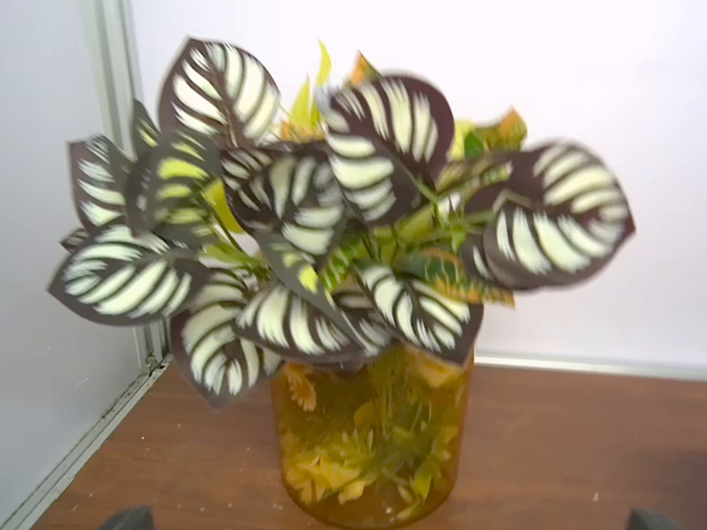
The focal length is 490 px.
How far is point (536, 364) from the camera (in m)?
0.521
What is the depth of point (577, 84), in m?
0.472
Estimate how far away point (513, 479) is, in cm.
38.0
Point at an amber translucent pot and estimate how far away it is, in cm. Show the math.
Location: (369, 425)
Edges: (278, 438), (462, 438)
Apparent size = 462 - 278 = 184 px
Actual size: about 13.0 cm
Depth = focal length * actual size / apparent size = 490 * 13.0 / 184 = 34.6 cm
